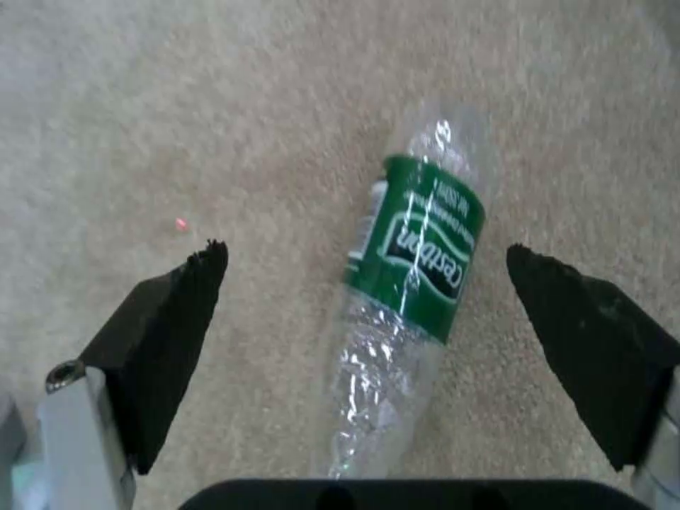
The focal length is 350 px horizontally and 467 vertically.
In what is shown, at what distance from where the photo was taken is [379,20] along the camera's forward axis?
26.9 centimetres

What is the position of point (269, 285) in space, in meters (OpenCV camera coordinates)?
(-0.049, 0.015, 0.237)

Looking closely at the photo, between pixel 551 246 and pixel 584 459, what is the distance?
0.095 meters

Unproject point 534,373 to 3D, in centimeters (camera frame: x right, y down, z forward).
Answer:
(11.7, 5.3, 20.6)

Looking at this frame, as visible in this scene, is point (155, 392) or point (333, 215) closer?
point (155, 392)

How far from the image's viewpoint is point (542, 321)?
0.346 feet

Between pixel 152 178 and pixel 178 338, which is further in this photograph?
pixel 152 178

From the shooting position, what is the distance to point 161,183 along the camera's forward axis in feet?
0.868

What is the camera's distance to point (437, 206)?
0.563 feet

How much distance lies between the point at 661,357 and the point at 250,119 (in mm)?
256

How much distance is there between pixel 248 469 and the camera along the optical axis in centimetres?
21.5

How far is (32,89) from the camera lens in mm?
300

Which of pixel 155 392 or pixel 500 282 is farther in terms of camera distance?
pixel 500 282

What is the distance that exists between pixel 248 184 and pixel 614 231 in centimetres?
24.8

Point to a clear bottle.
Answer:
[411,248]

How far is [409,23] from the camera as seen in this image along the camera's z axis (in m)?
0.265

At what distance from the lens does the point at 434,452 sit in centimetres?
20.4

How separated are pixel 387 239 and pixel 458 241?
0.118 ft
